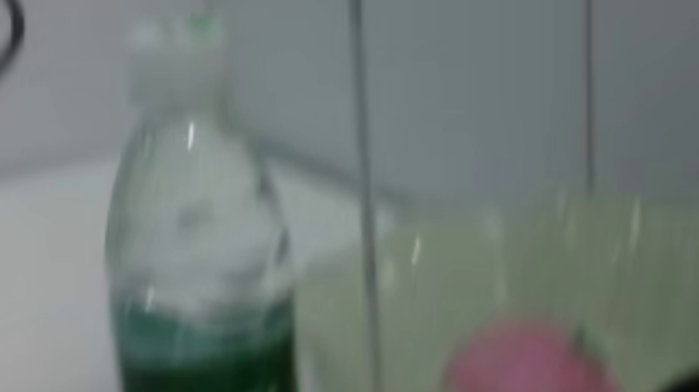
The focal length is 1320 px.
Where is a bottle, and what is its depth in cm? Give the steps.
Position in the image: (196, 231)
Edge pixels: (112, 321), (293, 304)
Size in pixels = √((293 - 112)² + (321 - 304)²) = 182 px
Physical size ≈ 5.6 cm
Distance from the camera = focal length × physical size / size in pixels = 1320 × 5.6 / 182 = 40.6 cm
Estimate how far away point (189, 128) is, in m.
0.401
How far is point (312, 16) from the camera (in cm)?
82.3
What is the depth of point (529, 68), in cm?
66.0
